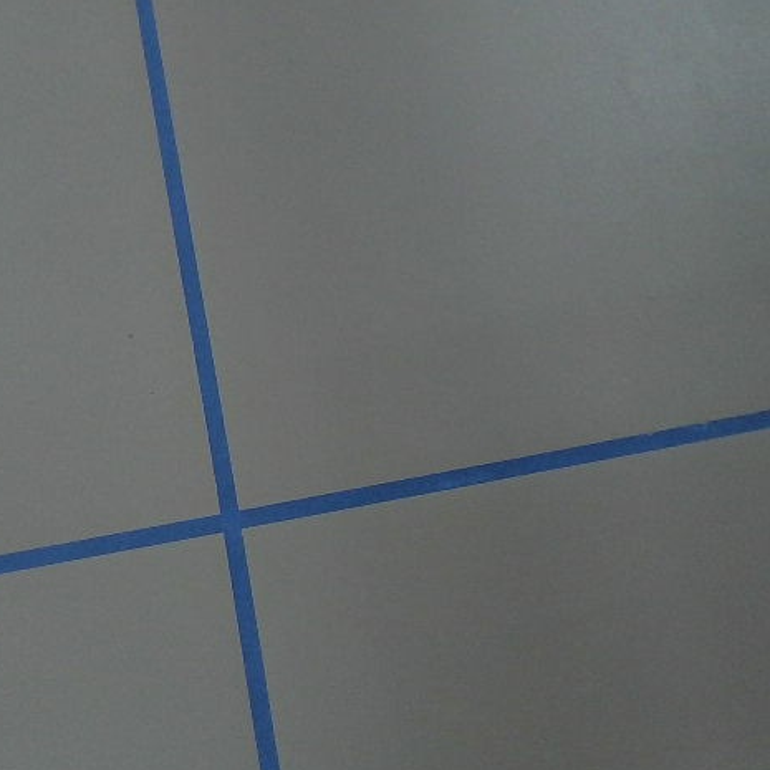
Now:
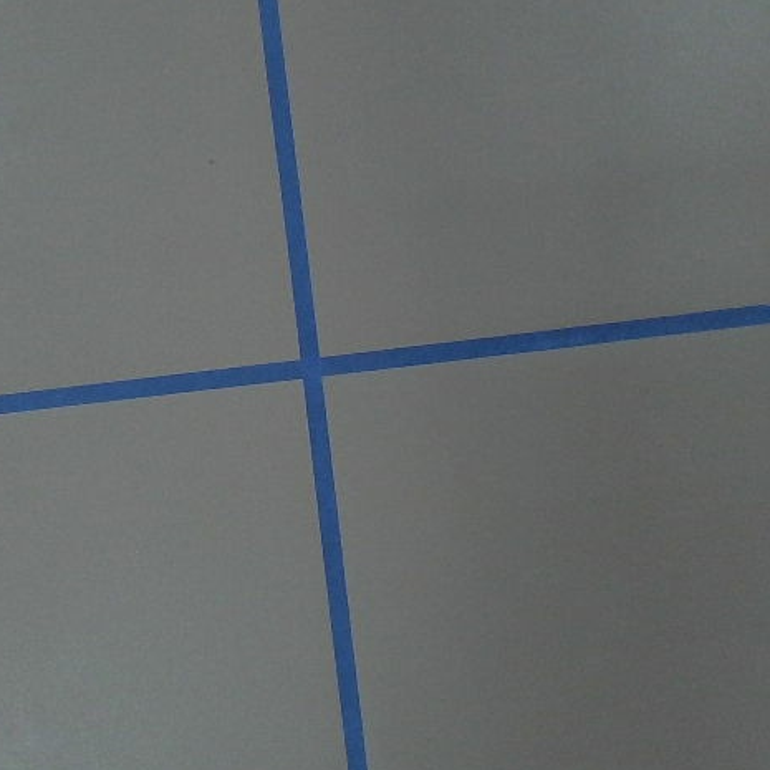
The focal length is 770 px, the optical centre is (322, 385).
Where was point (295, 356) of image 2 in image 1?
[215, 511]
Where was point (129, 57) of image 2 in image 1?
[52, 247]
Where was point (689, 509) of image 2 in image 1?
[598, 633]
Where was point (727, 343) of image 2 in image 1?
[614, 472]
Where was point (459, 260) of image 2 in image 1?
[362, 411]
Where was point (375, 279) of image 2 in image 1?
[286, 433]
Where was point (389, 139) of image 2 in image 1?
[291, 307]
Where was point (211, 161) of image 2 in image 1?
[129, 335]
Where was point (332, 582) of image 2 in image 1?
[261, 734]
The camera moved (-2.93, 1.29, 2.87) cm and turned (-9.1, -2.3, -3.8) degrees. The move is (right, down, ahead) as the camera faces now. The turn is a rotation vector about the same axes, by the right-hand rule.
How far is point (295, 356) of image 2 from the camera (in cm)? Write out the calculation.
Same point in image 1: (215, 511)
Lens distortion: small
Corrected for the turn = (215, 511) rotated by (9.1, 2.3, 3.8) degrees = (244, 381)
Disparity in x = 244 − 295 = -51 px
Pixels from centre = 244 − 322 = -78 px
Depth = (focal length × move right − pixels from centre × move ahead) ÷ disparity = (770 × (-2.93) − (-78) × 2.87) ÷ (-51) = (-2256.1 − (-223.86)) ÷ (-51) = -2032.24 ÷ (-51) = 39.8 cm
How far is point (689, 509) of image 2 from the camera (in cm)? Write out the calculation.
Same point in image 1: (598, 633)
Lens distortion: small
Corrected for the turn = (598, 633) rotated by (9.1, 2.3, 3.8) degrees = (609, 524)
Disparity in x = 609 − 689 = -80 px
Pixels from centre = 609 − 322 = 287 px
Depth = (focal length × move right − pixels from centre × move ahead) ÷ disparity = (770 × (-2.93) − 287 × 2.87) ÷ (-80) = (-2256.1 − 823.69) ÷ (-80) = -3079.79 ÷ (-80) = 38.5 cm
